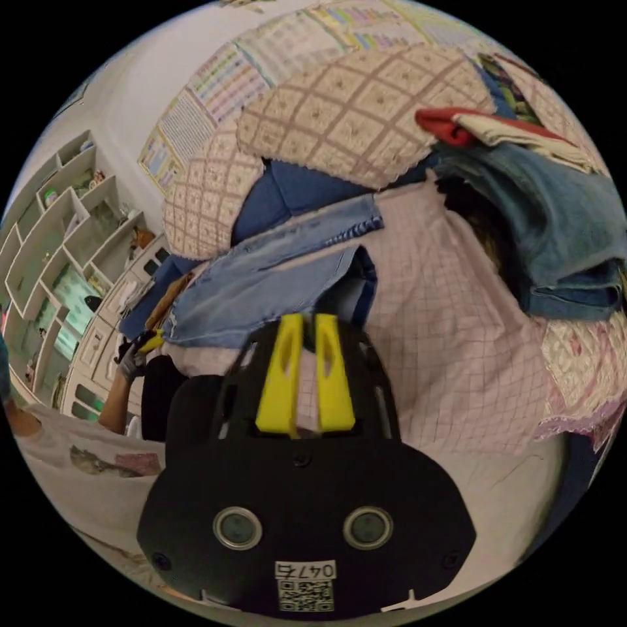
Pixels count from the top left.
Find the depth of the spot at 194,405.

about 256 mm

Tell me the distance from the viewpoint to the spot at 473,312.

about 215 mm

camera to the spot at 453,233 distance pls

about 318 mm

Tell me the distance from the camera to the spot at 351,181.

about 574 mm

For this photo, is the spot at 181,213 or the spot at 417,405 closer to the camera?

the spot at 417,405

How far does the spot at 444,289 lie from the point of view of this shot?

about 262 mm

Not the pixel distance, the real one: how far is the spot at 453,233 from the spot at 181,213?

about 1521 mm

